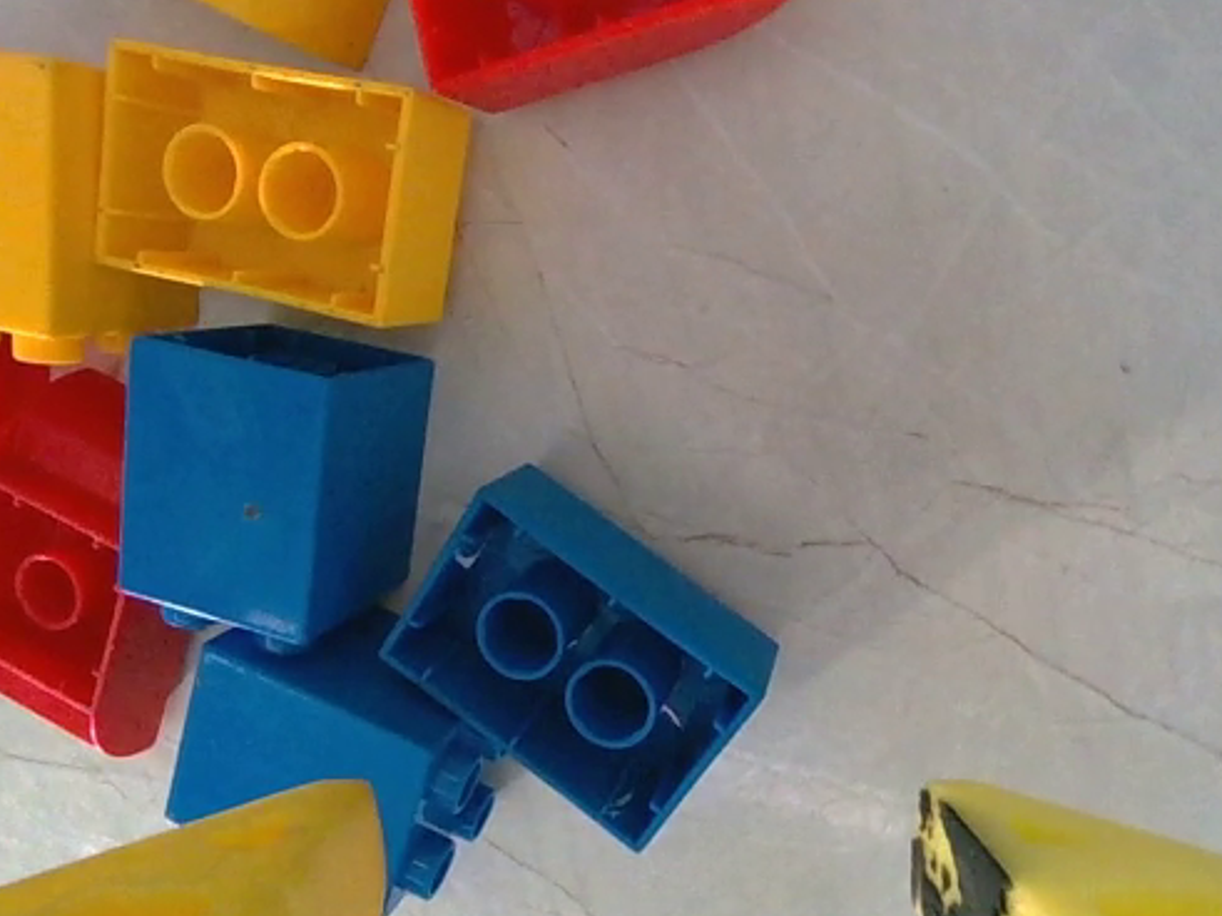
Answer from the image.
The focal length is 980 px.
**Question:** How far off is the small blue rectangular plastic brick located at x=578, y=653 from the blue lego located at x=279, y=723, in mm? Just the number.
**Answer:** 44

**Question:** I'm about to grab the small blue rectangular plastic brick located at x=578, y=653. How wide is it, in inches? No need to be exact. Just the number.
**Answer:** 2

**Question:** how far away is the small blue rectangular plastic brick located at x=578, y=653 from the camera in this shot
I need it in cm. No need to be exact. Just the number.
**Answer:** 14

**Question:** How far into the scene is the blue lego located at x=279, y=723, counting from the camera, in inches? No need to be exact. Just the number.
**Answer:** 6

